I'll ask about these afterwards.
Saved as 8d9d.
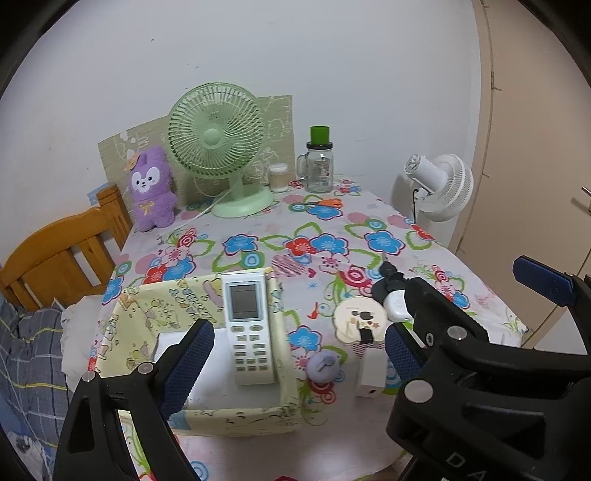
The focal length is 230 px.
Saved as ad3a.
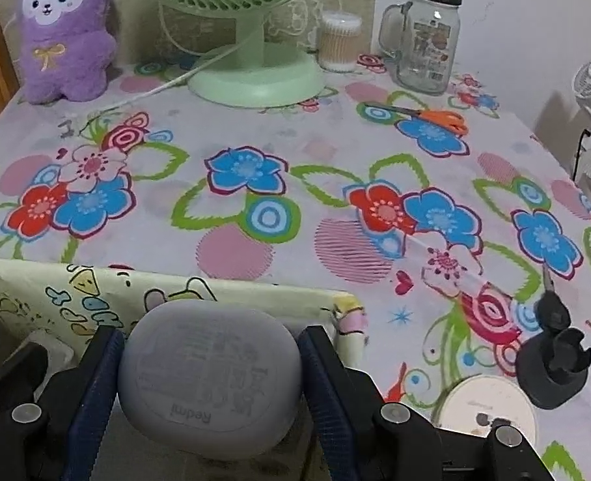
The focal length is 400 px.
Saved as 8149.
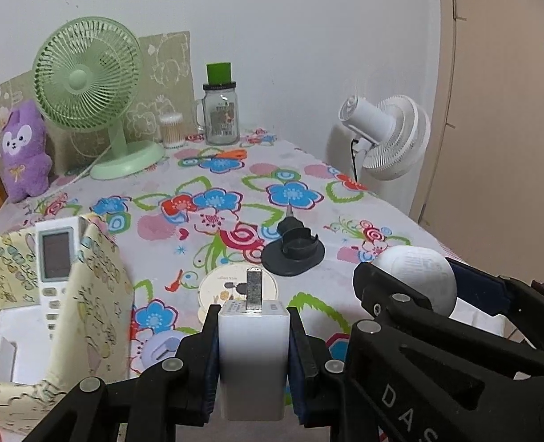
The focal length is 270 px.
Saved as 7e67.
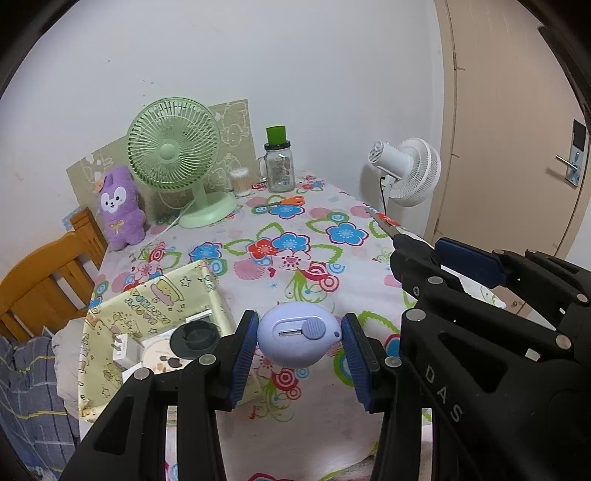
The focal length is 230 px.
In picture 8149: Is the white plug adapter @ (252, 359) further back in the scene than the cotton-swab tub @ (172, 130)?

no

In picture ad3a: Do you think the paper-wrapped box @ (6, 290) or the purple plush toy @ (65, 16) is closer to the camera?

The paper-wrapped box is nearer.

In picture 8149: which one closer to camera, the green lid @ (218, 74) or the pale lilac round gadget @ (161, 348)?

The pale lilac round gadget sits closer.

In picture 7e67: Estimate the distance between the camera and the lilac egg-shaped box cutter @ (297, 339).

The camera is 10.9 cm from the lilac egg-shaped box cutter @ (297, 339).

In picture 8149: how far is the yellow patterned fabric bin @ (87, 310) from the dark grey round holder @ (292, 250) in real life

Best guess: 19.7 cm.

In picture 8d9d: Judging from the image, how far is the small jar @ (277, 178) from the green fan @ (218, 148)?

Close to 24.9 cm.

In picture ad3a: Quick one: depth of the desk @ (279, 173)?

Maybe 33.8 cm.

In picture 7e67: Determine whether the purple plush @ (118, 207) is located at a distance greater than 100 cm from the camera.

no

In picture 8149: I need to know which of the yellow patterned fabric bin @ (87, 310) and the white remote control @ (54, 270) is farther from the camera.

The white remote control is the farther one.

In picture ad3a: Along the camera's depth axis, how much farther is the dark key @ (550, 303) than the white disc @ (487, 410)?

I'd say 6.0 cm.

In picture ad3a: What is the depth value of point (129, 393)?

9.5 cm from the camera.

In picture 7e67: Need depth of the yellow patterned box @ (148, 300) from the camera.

Somewhere near 24.4 cm.

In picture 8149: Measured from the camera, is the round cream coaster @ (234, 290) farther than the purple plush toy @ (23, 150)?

no

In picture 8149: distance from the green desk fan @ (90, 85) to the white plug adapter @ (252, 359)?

It's about 45.9 cm.

